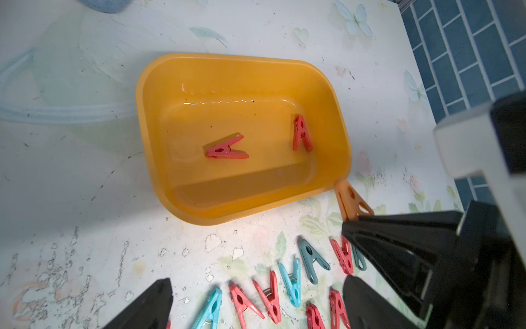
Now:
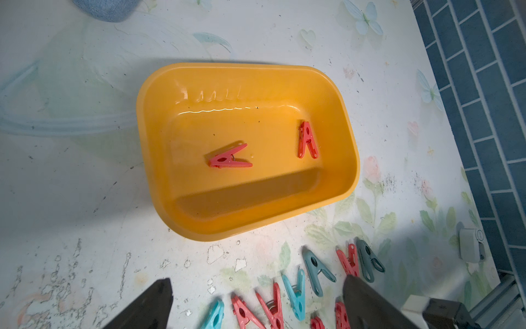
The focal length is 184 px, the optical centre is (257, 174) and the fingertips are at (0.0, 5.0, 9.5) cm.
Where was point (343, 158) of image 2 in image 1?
[336, 151]
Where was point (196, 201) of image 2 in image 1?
[194, 191]
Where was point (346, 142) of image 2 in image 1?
[339, 135]
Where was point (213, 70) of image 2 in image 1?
[210, 62]
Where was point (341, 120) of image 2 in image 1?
[334, 113]
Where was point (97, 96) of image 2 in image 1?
[94, 85]
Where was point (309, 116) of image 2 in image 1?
[303, 111]
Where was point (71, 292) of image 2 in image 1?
[68, 280]
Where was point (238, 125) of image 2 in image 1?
[234, 117]
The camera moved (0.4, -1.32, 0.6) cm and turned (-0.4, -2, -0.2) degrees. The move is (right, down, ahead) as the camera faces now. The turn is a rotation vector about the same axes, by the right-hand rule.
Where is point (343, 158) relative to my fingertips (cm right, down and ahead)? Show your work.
Same point in image 1: (336, 151)
Lens distortion: small
Corrected for the turn = (336, 151) rotated by (0.4, 2, 0.2) degrees = (344, 150)
Parallax in y = 150 - 158 = -8 px, too small to triangulate
Estimated depth ≈ 25.1 cm
Right of the camera ≈ 11.7 cm
Down from the camera ≈ -2.0 cm
From the fingertips = (right, down, depth) - fingertips = (11.7, -2.0, 25.1) - (0.0, 5.0, 9.5) = (11.7, -7.0, 15.6) cm
Between the fingers? no
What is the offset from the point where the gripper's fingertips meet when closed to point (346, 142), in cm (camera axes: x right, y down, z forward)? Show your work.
Same point in image 1: (339, 135)
Lens distortion: small
Corrected for the turn = (339, 135) rotated by (0.4, 2, 0.2) degrees = (347, 133)
Parallax in y = 133 - 142 = -9 px, too small to triangulate
Estimated depth ≈ 24.4 cm
Right of the camera ≈ 11.8 cm
Down from the camera ≈ -3.9 cm
From the fingertips = (right, down, depth) - fingertips = (11.8, -3.9, 24.4) - (0.0, 5.0, 9.5) = (11.8, -8.9, 14.9) cm
Between the fingers? no
